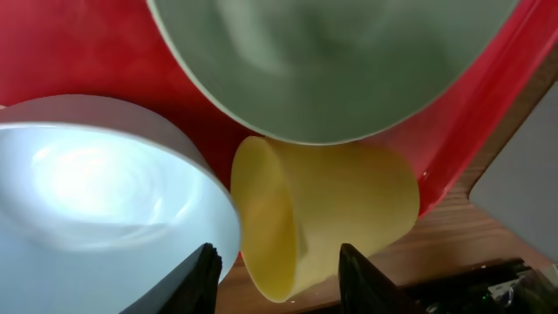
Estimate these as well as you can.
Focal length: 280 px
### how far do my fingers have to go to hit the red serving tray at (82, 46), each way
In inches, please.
2.9 inches to the left, 2.5 inches up, 1.6 inches forward

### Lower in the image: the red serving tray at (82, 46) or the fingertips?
the fingertips

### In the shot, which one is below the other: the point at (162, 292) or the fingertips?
the point at (162, 292)

